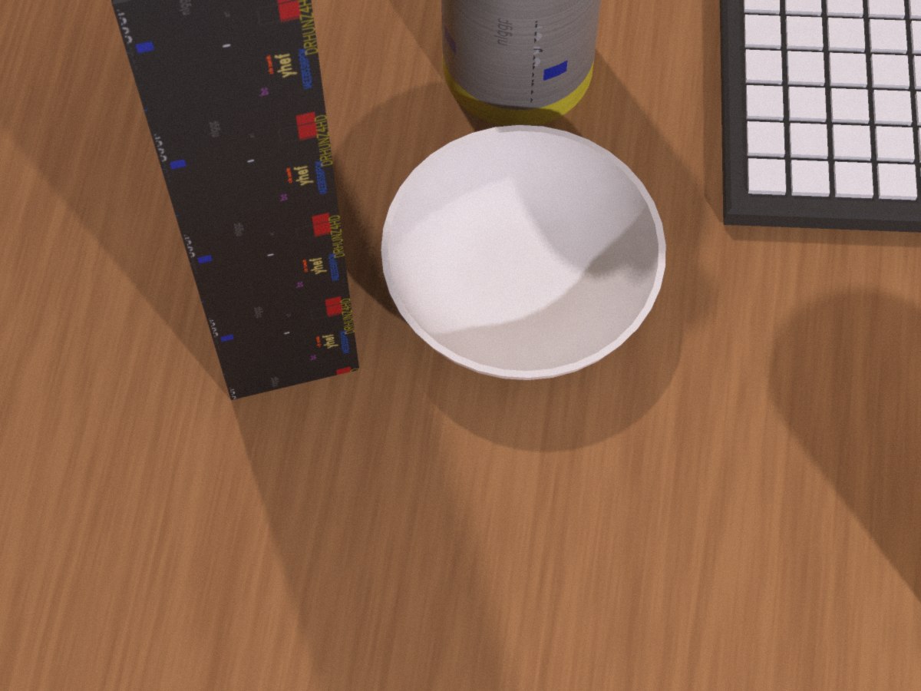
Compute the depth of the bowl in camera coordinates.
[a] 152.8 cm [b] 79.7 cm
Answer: b
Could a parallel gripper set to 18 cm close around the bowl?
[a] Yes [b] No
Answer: a
